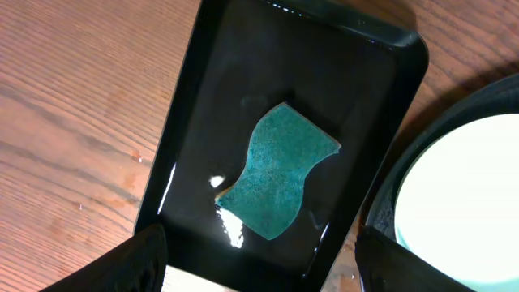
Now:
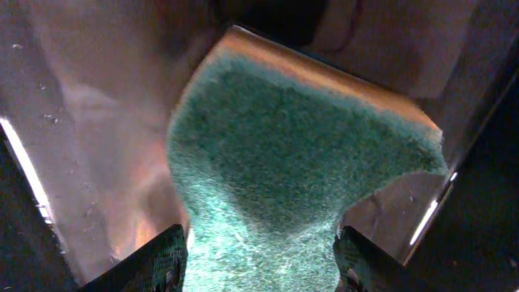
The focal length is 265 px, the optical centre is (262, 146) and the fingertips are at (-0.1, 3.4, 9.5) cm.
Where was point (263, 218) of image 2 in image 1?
[279, 160]
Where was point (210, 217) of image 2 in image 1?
[258, 159]
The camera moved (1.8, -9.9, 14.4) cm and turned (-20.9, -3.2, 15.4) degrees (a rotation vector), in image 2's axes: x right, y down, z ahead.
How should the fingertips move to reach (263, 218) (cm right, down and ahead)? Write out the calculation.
Same point in image 1: (279, 160)
Lens distortion: small
Corrected for the turn = (279, 160) rotated by (20.9, 3.2, -15.4) degrees = (285, 54)
Disparity in y = 54 - 218 = -164 px
Pixels from centre = 54 - 146 = -92 px
Depth = (focal length * move down - pixels from centre * move ahead) / disparity = (265 * (-9.9) - (-92) * 14.4) / (-164) = (-2623.5 - (-1324.8)) / (-164) = -1298.7 / (-164) = 7.9 cm
Right of the camera = (x - centre x) * depth / focal length = (263 - 262) * 7.9 / 265 = 0.0 cm
Down from the camera = (y - centre y) * depth / focal length = (218 - 146) * 7.9 / 265 = 2.1 cm
From the fingertips = (right, down, depth) - fingertips = (0.0, 2.1, 7.9) - (-0.1, 3.4, 9.5) = (0.1, -1.3, -1.6) cm
Between the fingers? maybe
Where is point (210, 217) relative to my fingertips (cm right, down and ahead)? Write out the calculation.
Same point in image 1: (258, 159)
Lens distortion: small
Corrected for the turn = (258, 159) rotated by (20.9, 3.2, -15.4) degrees = (263, 59)
Disparity in y = 59 - 217 = -158 px
Pixels from centre = 59 - 146 = -87 px
Depth = (focal length * move down - pixels from centre * move ahead) / disparity = (265 * (-9.9) - (-87) * 14.4) / (-158) = (-2623.5 - (-1252.8)) / (-158) = -1370.7 / (-158) = 8.7 cm
Right of the camera = (x - centre x) * depth / focal length = (210 - 262) * 8.7 / 265 = -1.7 cm
Down from the camera = (y - centre y) * depth / focal length = (217 - 146) * 8.7 / 265 = 2.3 cm
From the fingertips = (right, down, depth) - fingertips = (-1.7, 2.3, 8.7) - (-0.1, 3.4, 9.5) = (-1.6, -1.1, -0.8) cm
Between the fingers? maybe
